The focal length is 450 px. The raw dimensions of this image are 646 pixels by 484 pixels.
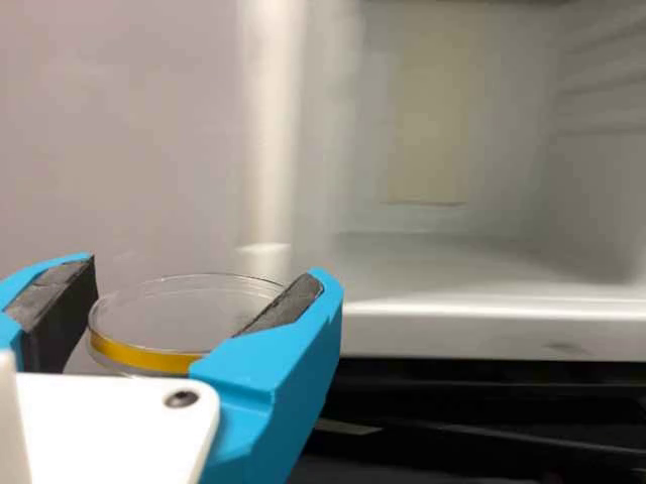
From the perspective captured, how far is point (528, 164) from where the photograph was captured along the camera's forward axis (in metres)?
0.530

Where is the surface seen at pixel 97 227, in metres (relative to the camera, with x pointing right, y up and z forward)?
(-0.161, 0.009, 0.327)

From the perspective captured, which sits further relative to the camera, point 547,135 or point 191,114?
point 547,135

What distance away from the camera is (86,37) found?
0.303m

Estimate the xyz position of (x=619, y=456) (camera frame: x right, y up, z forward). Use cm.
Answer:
(18.2, -13.3, 27.8)

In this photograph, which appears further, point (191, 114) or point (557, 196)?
point (557, 196)

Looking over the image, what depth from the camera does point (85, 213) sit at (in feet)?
1.068

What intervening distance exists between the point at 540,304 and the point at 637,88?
197 millimetres

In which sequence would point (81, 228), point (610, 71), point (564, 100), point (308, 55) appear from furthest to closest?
point (564, 100)
point (610, 71)
point (81, 228)
point (308, 55)

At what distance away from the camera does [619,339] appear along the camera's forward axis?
0.304 meters

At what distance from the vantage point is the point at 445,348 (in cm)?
29.8

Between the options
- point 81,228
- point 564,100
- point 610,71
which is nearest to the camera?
point 81,228

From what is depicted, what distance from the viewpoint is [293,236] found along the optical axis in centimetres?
29.0

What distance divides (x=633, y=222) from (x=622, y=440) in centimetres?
16.8

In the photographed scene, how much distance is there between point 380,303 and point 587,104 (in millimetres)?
294

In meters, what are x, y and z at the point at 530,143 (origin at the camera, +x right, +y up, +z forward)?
(0.240, 0.112, 0.527)

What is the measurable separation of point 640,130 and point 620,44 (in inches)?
3.36

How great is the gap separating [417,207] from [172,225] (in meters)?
0.318

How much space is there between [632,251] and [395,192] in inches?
9.96

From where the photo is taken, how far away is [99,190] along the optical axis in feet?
1.057

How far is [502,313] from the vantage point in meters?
0.300

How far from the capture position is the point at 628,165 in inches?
14.56
